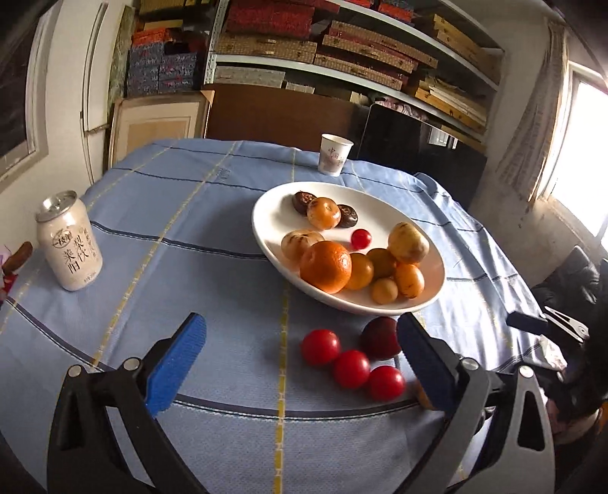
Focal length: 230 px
What width must the gripper clear to close on the small red cherry tomato near (x=319, y=347)?
~32 mm
Which is more close to camera, the paper cup or the small red cherry tomato near (x=319, y=347)?
The small red cherry tomato
Distance from the wide white ceramic plate near (x=275, y=217) to the paper cup near (x=334, y=148)?
~262 mm
